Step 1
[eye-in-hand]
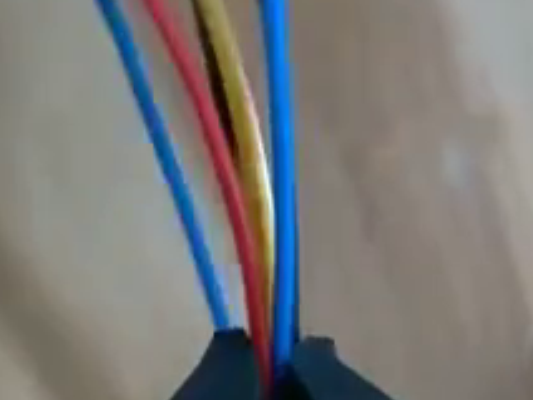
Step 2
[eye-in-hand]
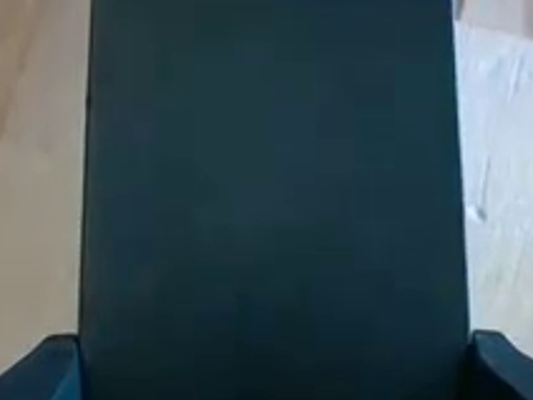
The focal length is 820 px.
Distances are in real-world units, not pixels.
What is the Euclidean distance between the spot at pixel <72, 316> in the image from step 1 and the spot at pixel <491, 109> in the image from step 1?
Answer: I get 7.4 cm.
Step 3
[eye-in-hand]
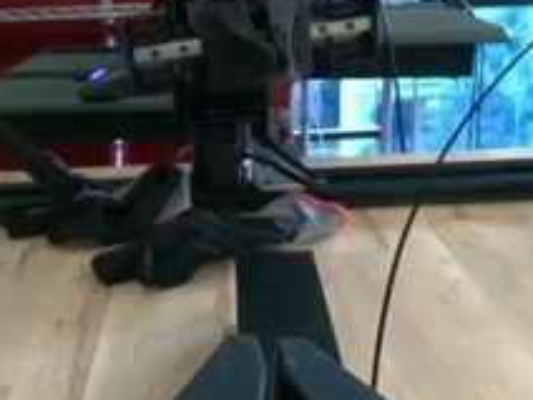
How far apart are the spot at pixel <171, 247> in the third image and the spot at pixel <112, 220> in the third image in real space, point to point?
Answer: About 9.3 cm, straight-line.
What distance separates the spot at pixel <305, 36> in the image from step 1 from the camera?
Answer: That's 12.0 cm.
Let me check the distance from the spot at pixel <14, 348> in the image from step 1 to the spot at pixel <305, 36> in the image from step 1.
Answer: About 7.0 cm, straight-line.
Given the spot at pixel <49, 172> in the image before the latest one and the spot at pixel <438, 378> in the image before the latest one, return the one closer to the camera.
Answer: That would be the spot at pixel <438, 378> in the image before the latest one.
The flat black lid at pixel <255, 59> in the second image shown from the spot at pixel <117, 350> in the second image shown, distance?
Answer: My estimate is 4.2 cm.
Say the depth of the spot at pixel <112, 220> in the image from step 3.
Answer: Around 67.9 cm.
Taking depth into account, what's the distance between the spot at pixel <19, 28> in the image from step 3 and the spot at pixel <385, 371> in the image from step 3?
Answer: ~158.3 cm
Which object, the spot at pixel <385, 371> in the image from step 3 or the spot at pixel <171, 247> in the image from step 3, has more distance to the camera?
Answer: The spot at pixel <171, 247> in the image from step 3 lies farther out.
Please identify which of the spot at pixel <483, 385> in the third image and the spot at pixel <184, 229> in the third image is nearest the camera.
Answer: The spot at pixel <483, 385> in the third image is closer.
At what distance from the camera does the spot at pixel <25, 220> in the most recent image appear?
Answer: 69.2 cm or so.
